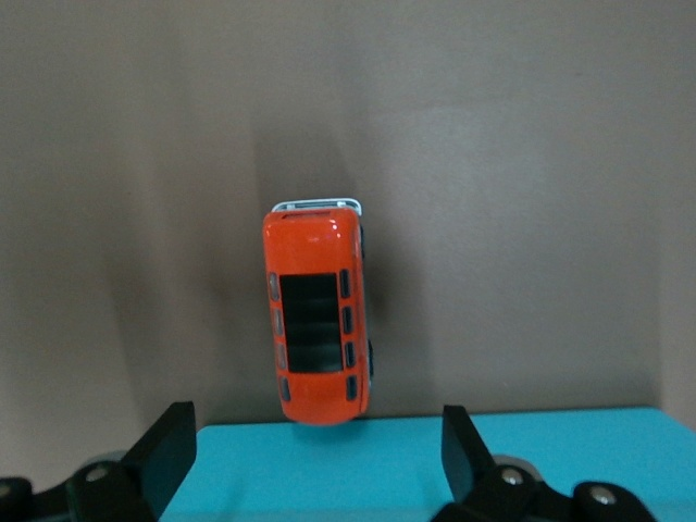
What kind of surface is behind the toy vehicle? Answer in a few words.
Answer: A plain greyish-beige surface
what is distance of the bus seen at column 315, row 325 to the camera
[centimeters] Leave out the unit.
Answer: 19.6
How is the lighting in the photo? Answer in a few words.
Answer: Dim, with soft shadows
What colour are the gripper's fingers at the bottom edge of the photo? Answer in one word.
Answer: Black
Work out how far the spot at column 532, row 353 is from the camera's viewpoint. [centimeters] Leave out the unit.
Answer: 25.4
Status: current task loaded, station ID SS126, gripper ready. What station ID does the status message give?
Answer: The station ID is SS126.
Now determine: the spot at column 499, row 220 or the spot at column 446, row 470, which is farther from the camera?
Answer: spot at column 499, row 220
